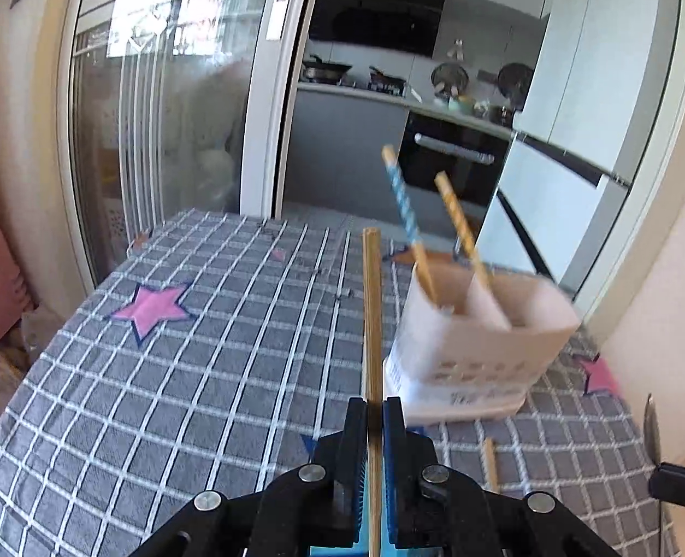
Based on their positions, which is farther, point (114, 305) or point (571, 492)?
point (114, 305)

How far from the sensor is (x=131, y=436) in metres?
0.228

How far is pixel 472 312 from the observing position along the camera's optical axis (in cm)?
27.6

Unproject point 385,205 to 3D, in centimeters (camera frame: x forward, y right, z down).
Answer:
(202.5, 25.8, -45.1)

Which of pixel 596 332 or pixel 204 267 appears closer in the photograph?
pixel 204 267

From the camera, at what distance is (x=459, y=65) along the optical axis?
1876 mm

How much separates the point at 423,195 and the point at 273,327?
1755 mm

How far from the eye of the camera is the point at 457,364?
0.243 m

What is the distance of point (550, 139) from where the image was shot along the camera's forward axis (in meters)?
0.828

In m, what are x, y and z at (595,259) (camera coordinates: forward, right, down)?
(0.574, 0.533, -0.059)

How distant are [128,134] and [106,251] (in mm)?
419

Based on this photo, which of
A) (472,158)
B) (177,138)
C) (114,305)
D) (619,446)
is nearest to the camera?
(619,446)

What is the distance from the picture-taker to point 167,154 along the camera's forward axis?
25.89 inches

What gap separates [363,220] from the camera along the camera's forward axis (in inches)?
80.80

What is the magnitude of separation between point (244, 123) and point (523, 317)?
56.1 centimetres

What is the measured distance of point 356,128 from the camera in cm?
182.4

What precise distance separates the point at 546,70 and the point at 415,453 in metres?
1.394

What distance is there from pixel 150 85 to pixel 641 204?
949 mm

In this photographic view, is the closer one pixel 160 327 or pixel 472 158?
pixel 160 327

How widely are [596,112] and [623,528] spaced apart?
812 millimetres

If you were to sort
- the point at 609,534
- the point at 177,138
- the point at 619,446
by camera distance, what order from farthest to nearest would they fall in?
the point at 177,138, the point at 619,446, the point at 609,534

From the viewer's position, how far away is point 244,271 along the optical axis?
457 millimetres

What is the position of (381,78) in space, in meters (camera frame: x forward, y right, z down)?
(1.850, 0.210, -1.265)
